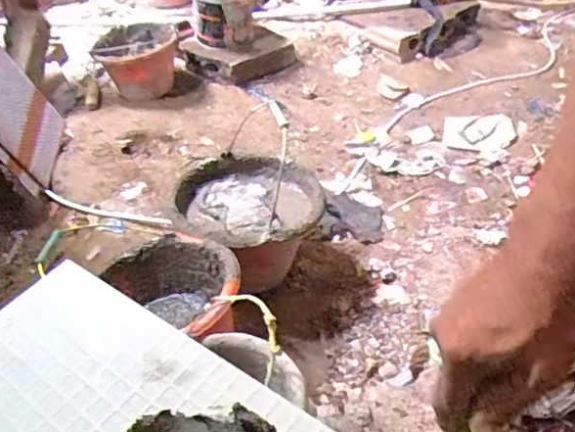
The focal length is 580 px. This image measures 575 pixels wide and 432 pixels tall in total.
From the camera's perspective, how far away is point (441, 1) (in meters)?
2.11

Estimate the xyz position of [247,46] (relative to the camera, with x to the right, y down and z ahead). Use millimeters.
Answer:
(-126, -535, 1823)

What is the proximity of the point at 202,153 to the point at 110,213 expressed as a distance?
0.32 metres

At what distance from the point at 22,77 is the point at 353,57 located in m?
1.04

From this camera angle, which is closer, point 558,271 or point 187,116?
point 558,271

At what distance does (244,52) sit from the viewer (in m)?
1.80

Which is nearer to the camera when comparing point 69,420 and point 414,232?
point 69,420

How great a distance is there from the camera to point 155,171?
1.42 meters

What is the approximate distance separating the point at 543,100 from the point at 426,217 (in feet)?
2.11

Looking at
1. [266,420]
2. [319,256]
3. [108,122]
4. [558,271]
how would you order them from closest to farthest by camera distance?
1. [558,271]
2. [266,420]
3. [319,256]
4. [108,122]

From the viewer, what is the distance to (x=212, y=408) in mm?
539

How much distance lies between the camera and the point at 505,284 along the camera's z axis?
39.5 cm

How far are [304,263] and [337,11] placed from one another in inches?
48.21

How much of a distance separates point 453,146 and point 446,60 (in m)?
0.45

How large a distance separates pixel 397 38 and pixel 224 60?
1.954 feet

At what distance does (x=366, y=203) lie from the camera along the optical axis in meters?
1.42

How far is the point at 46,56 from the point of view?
71.54 inches

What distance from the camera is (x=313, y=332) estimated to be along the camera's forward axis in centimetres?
112.9

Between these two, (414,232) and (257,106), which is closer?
(414,232)

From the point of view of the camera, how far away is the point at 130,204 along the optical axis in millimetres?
1313

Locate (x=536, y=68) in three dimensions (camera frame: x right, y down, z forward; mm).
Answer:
(815, -486, 1964)

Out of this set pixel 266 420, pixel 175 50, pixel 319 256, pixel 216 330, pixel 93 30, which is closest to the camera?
pixel 266 420

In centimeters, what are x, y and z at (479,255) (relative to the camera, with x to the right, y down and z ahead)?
(41.0, 8.4, 127.4)
